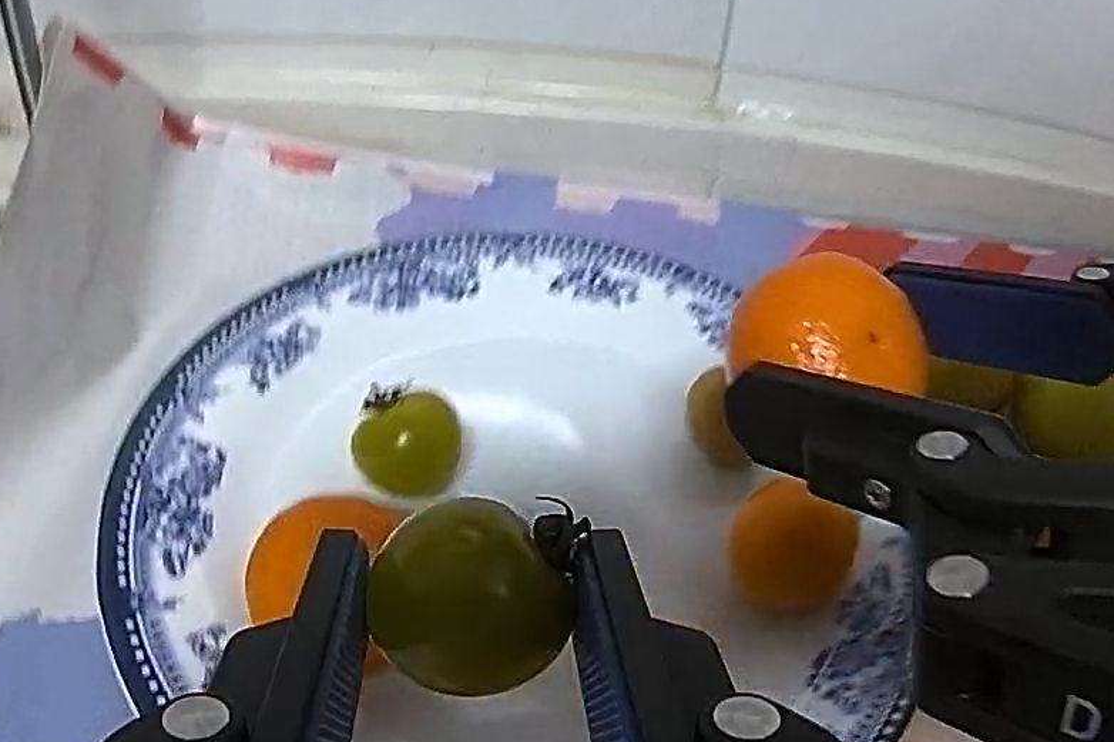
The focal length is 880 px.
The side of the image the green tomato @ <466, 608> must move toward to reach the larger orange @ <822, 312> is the right.
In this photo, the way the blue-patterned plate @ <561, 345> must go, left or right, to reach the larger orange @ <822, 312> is right.
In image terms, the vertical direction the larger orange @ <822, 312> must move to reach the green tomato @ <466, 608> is down.
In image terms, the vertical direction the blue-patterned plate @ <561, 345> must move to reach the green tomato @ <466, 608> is down.
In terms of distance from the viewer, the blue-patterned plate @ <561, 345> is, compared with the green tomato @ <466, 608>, farther.
